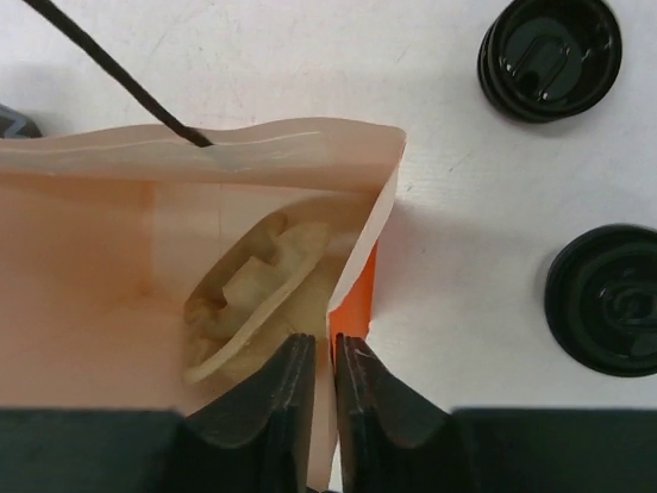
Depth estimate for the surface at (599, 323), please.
26.5 centimeters
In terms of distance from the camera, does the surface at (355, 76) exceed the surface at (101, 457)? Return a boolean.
True
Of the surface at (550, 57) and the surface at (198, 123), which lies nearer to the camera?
The surface at (550, 57)
